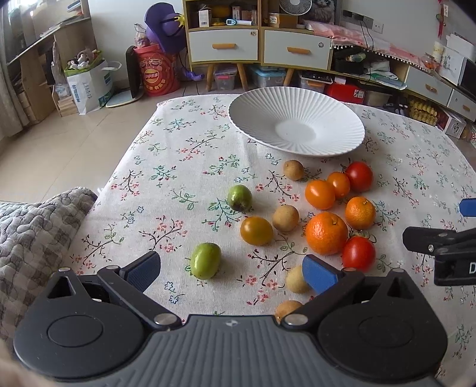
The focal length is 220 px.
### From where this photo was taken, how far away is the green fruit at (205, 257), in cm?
18.7

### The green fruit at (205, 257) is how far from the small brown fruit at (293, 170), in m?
0.146

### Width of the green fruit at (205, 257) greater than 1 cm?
Yes

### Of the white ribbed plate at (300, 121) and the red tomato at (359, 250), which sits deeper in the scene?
white ribbed plate

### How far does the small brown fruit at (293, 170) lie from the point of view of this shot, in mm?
256

